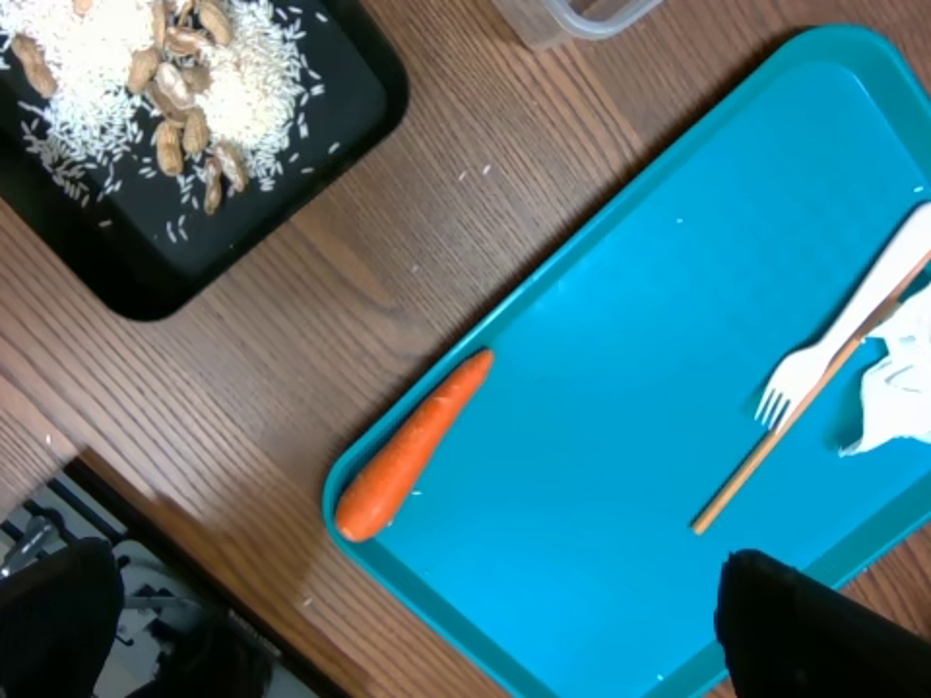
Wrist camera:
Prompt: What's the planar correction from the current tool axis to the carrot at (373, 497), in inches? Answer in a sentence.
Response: In the gripper frame, pointing the fingers straight at the carrot at (373, 497) calls for a shift of 1.1 inches to the left and 6.3 inches down.

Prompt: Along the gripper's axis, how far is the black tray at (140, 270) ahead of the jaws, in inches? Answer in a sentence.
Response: For the fingertips to be even with the black tray at (140, 270), the arm must advance 10.0 inches.

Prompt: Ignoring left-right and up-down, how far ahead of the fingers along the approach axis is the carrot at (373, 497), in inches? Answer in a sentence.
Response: Along the tool axis, the carrot at (373, 497) sits beyond the tool tip by 8.5 inches.

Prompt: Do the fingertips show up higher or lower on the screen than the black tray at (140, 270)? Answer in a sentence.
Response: The fingertips are lower in the camera image.

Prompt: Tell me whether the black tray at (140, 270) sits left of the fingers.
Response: Yes.

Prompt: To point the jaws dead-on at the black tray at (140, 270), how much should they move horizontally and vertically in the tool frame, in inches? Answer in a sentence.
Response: The alignment correction needed for the black tray at (140, 270) in the end effector's frame is 6.0 inches to the left and 1.5 inches down.

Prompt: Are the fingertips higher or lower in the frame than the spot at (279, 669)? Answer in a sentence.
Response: The fingertips are higher in the frame.

